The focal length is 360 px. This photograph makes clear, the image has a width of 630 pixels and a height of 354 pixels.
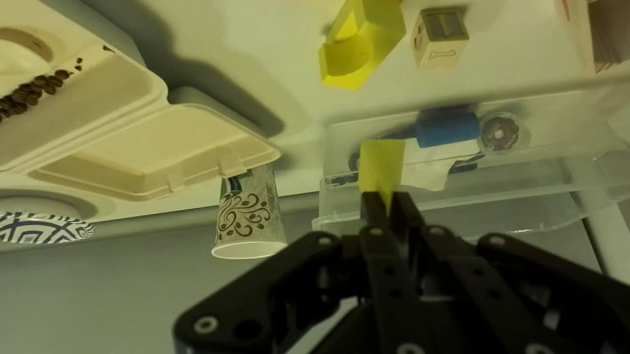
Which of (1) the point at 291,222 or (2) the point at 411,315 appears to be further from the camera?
(1) the point at 291,222

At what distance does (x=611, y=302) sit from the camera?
0.300ft

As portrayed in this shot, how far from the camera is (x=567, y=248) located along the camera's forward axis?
0.638 meters

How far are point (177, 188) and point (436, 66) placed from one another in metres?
0.327

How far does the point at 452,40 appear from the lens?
0.253m

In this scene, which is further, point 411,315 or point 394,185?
point 394,185

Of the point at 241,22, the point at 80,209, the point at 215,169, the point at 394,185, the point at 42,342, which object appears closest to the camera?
the point at 394,185

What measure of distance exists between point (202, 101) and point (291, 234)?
41.0cm

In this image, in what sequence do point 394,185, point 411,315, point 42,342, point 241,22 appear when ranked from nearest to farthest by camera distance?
point 411,315 → point 394,185 → point 241,22 → point 42,342

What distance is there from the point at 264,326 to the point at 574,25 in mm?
260

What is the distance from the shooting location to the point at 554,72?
35.4 centimetres

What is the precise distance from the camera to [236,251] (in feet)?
1.344

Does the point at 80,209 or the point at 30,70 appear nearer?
the point at 30,70

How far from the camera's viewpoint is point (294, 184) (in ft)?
1.848

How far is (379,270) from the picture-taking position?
97 millimetres

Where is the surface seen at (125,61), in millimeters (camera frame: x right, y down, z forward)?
(-140, -85, 268)

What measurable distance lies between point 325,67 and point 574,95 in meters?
0.312

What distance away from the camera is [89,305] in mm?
657

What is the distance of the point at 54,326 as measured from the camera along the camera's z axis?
64.8 centimetres

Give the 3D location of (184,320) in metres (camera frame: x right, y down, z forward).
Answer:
(-0.031, 0.034, 0.085)

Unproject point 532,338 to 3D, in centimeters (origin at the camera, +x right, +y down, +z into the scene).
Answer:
(4.3, 3.2, 7.1)

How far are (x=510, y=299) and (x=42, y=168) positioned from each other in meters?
0.433

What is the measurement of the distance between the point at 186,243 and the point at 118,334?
187 millimetres
